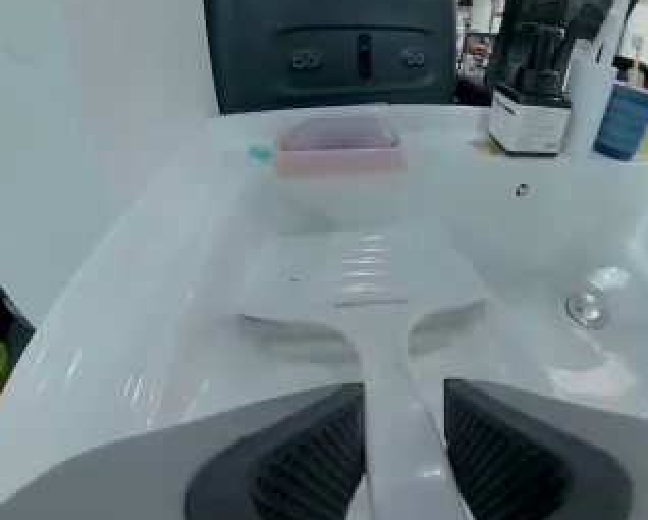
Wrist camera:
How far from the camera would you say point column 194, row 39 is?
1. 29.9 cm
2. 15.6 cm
1
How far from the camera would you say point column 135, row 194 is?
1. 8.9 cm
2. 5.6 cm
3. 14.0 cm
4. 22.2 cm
4
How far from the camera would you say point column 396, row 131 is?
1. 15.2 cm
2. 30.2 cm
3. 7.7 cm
2
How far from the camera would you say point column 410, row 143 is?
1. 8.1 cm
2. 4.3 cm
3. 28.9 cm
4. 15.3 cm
3
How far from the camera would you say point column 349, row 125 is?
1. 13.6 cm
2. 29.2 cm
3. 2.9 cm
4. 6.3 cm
2
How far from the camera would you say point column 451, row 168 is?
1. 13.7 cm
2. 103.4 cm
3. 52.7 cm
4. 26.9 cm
4
